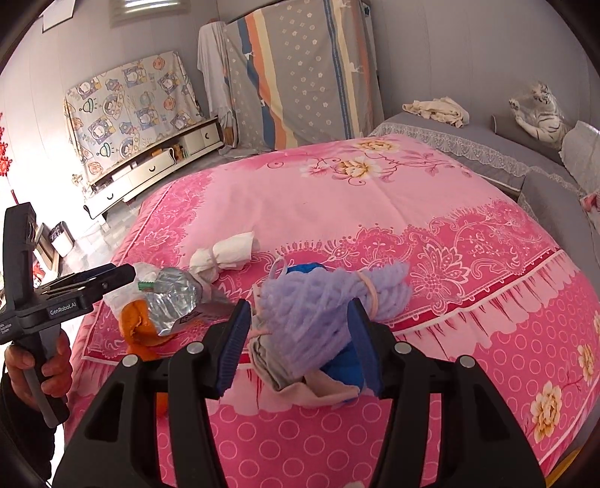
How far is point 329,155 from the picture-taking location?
1.527 ft

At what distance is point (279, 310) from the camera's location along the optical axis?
119 mm

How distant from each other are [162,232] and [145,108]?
8.495 ft

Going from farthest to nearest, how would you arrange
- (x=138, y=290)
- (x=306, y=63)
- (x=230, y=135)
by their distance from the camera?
1. (x=230, y=135)
2. (x=306, y=63)
3. (x=138, y=290)

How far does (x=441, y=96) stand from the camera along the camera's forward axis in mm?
1432

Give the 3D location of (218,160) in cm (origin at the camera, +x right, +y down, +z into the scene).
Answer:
(-92.0, -94.3, 237.1)

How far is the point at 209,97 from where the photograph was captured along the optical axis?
7.693ft

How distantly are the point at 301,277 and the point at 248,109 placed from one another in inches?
101.93

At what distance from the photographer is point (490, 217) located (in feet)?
0.79

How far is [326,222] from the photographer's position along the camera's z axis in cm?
28.7

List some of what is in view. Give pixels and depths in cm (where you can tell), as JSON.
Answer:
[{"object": "grey sofa", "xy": [468, 149], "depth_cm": 91.5}, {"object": "blue cloth", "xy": [345, 364], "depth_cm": 12.9}, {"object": "pale cloth", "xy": [300, 382], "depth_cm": 12.5}, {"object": "plush tiger", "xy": [540, 112]}]

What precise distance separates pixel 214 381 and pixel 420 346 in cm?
15.3

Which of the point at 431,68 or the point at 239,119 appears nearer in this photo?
the point at 431,68

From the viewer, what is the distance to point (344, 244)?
0.25 m

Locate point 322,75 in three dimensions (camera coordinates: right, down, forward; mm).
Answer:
(182, -1392, 1531)

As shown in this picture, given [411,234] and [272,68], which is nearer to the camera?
[411,234]

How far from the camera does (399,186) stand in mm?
332

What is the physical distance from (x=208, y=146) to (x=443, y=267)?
296.1 centimetres
